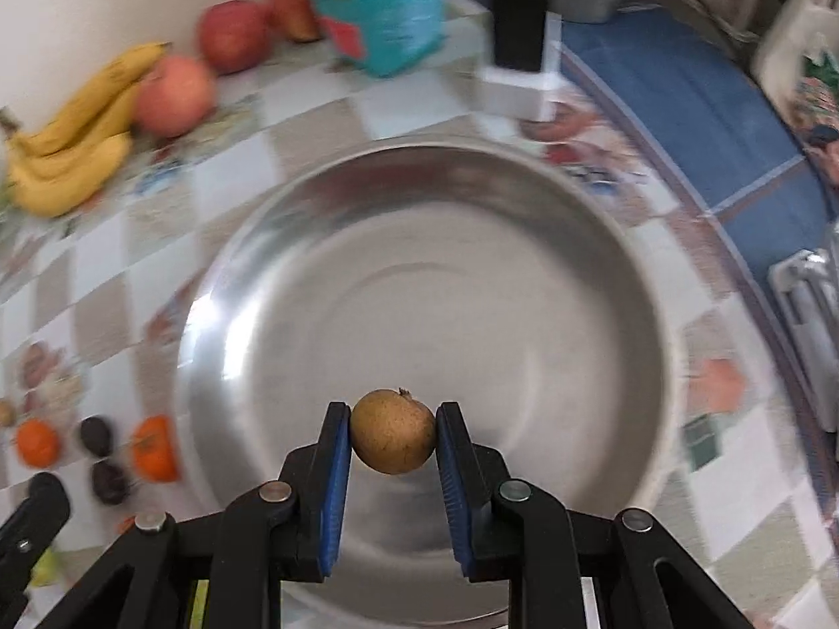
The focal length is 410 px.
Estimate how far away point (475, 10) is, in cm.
29.8
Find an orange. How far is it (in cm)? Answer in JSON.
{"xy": [151, 440], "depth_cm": 17.6}
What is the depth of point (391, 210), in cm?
22.4
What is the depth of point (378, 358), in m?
0.202
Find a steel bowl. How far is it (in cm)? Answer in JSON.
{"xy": [444, 268], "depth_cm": 21.2}
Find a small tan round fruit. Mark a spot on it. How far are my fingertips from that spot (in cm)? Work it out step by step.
Where the fingertips would meet: at (391, 422), depth: about 12.9 cm
Small tan round fruit: at (392, 428), depth: about 11.0 cm
Forward = object depth - fingertip depth = 11.0 - 12.9 = -1.9 cm
Right of the fingertips: about 0.0 cm
Down from the fingertips: about -0.4 cm
Distance = sqrt(forward^2 + right^2 + down^2) = sqrt((-1.9)^2 + 0.0^2 + (-0.4)^2) = 1.9 cm
